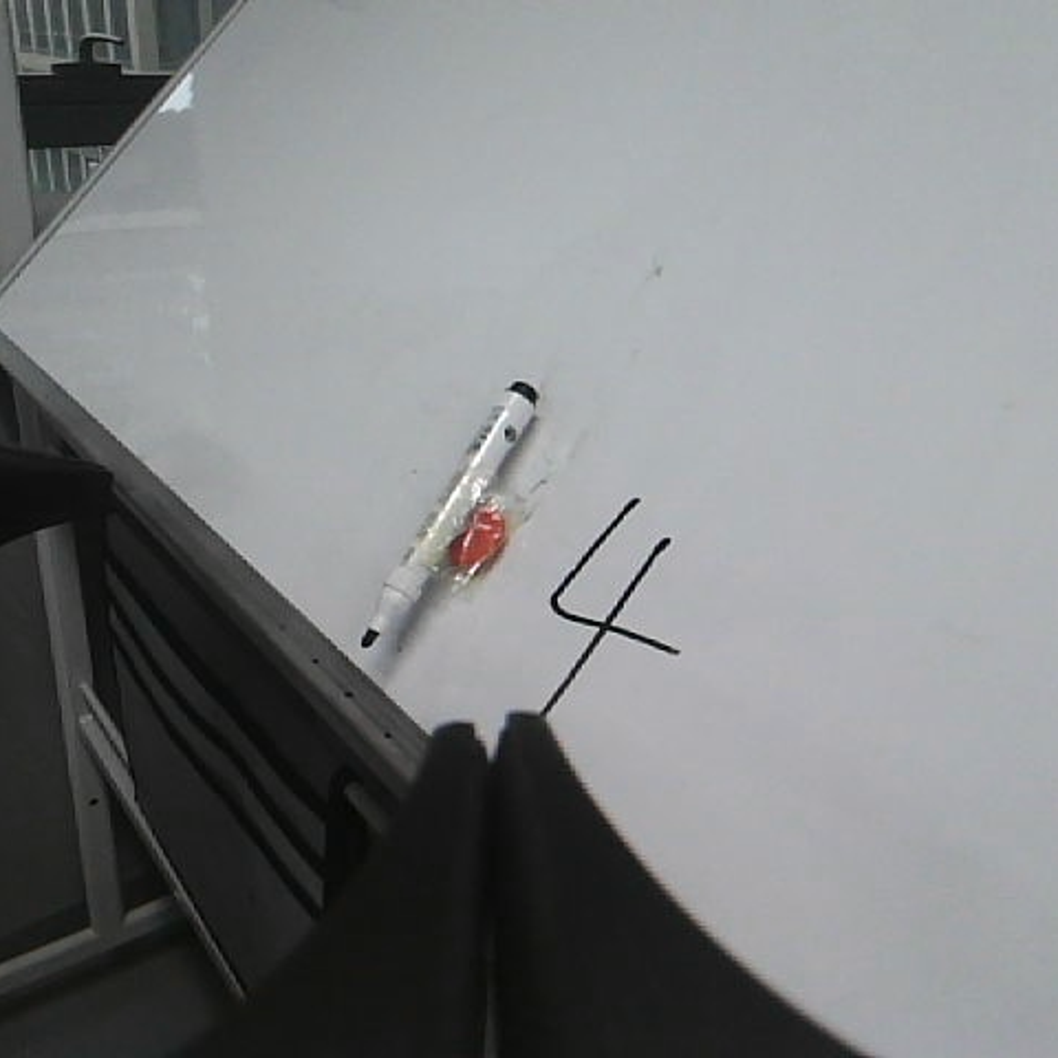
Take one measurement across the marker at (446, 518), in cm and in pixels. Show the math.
True size: about 13.5 cm
Edges: (366, 646), (529, 387)
Size in the image = sqrt((529 - 366)^2 + (646 - 387)^2) = 306 px
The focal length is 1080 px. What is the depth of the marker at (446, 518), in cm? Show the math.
Depth = focal length * true size / size in the image = 1080 * 13.5 / 306 = 47.6 cm
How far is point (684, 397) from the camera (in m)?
0.431
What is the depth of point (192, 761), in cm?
75.8
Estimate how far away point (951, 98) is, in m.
0.429
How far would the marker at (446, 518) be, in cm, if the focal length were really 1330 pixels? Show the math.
Depth = focal length * true size / size in the image = 1330 * 13.5 / 306 = 58.7 cm
